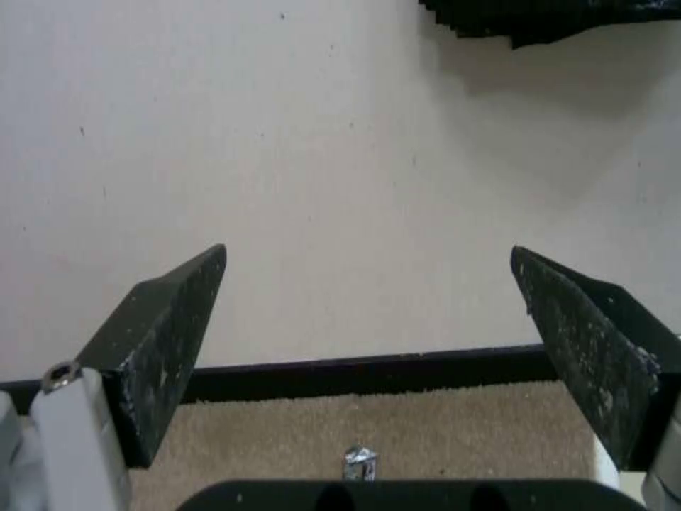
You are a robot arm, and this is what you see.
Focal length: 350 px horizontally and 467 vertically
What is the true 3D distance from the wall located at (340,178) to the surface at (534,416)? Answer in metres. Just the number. 0.376
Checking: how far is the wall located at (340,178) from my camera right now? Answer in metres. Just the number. 0.410
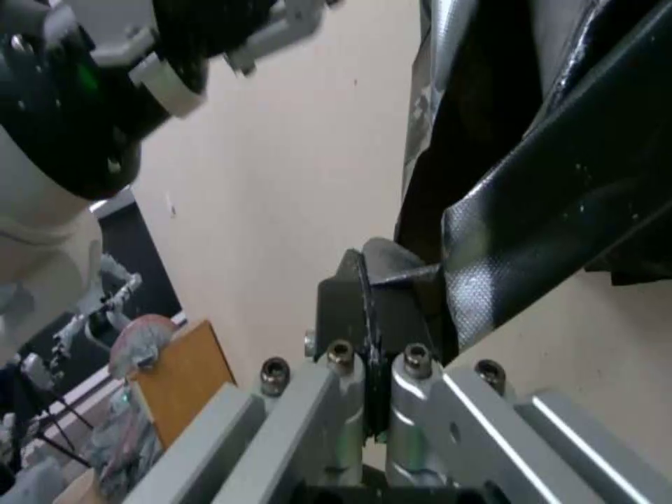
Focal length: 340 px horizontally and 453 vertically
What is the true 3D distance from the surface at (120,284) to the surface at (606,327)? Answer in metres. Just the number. 2.964
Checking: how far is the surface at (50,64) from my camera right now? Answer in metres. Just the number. 0.118
